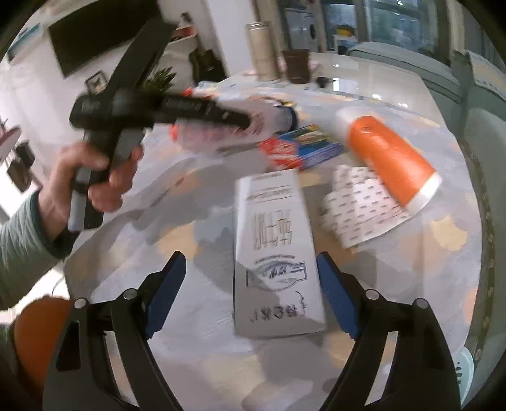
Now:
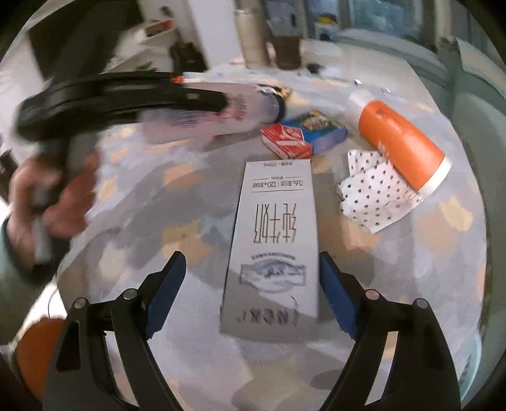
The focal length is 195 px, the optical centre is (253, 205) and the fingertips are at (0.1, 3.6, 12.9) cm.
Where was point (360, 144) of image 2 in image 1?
[353, 160]
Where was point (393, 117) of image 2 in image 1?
[381, 133]
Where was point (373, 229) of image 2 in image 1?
[349, 243]
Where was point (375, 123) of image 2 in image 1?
[362, 139]
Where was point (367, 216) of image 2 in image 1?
[346, 230]
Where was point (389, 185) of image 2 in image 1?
[375, 201]
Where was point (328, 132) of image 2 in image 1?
[321, 147]
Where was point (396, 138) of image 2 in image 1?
[382, 154]
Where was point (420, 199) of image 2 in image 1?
[407, 216]
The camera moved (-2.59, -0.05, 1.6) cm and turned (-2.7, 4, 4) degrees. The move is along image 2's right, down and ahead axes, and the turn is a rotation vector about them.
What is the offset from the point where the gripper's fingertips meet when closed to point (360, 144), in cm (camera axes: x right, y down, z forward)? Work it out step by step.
Same point in image 1: (353, 160)
Lens distortion: too large to triangulate
Depth ≈ 20.2 cm
Right of the camera ≈ 13.0 cm
Down from the camera ≈ -7.4 cm
From the fingertips = (right, down, depth) − fingertips = (13.0, -7.4, 20.2) − (0.1, 3.6, 12.9) = (12.9, -11.0, 7.3) cm
If I closed now, would that point be between the fingertips? no
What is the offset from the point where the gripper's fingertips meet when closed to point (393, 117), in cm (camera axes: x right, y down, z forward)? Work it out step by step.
Same point in image 1: (381, 133)
Lens distortion: too large to triangulate
Depth ≈ 13.1 cm
Right of the camera ≈ 12.9 cm
Down from the camera ≈ -8.1 cm
From the fingertips = (right, down, depth) − fingertips = (12.9, -8.1, 13.1) − (0.1, 3.6, 12.9) = (12.8, -11.7, 0.2) cm
If I closed now, would that point be between the fingertips? no
